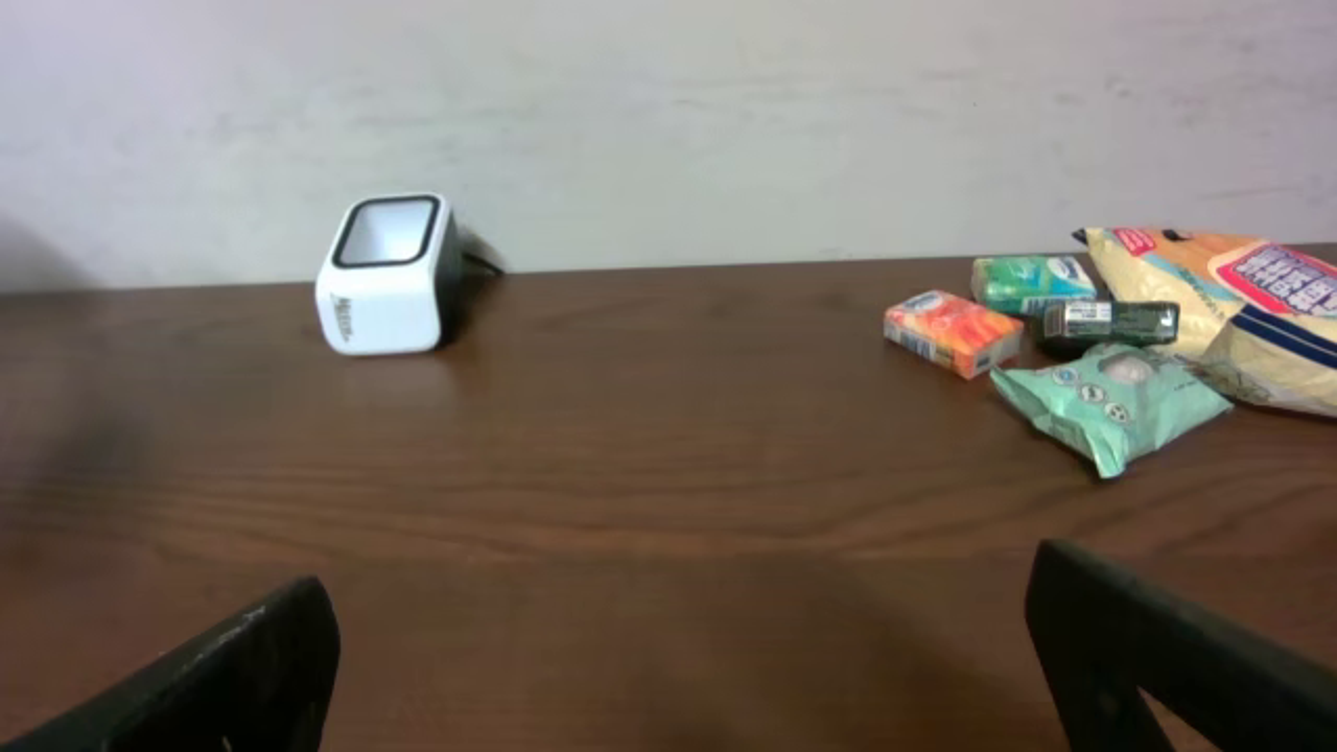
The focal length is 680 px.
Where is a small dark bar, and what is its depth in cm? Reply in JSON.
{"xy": [1110, 320], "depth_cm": 40.4}
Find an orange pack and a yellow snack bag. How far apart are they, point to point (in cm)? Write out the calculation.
Orange pack: at (953, 331), depth: about 42.7 cm
Yellow snack bag: at (1244, 306), depth: about 39.9 cm
Gap across the image: about 16.3 cm
Depth gap = 42.7 - 39.9 = 2.8 cm
Total distance = sqrt(gap across the image^2 + depth gap^2) = sqrt(16.3^2 + 2.8^2) = 16.5 cm
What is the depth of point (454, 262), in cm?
55.7
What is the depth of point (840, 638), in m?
0.280
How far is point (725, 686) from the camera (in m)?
0.265
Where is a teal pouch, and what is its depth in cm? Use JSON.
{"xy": [1110, 397], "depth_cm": 35.1}
